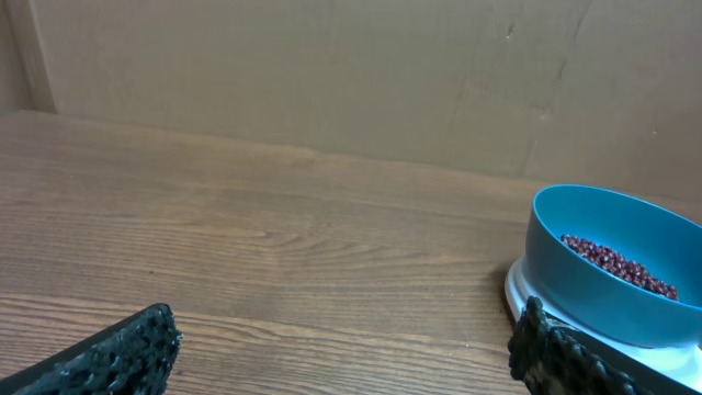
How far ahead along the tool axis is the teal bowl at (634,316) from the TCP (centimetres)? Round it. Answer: 12
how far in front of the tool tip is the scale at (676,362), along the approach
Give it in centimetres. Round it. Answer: 12
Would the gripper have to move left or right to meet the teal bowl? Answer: right
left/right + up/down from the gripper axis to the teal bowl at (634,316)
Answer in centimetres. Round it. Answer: 20 right, 11 down
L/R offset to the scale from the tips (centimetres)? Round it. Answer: 25 right
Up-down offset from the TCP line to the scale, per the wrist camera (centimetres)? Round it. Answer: 16 down
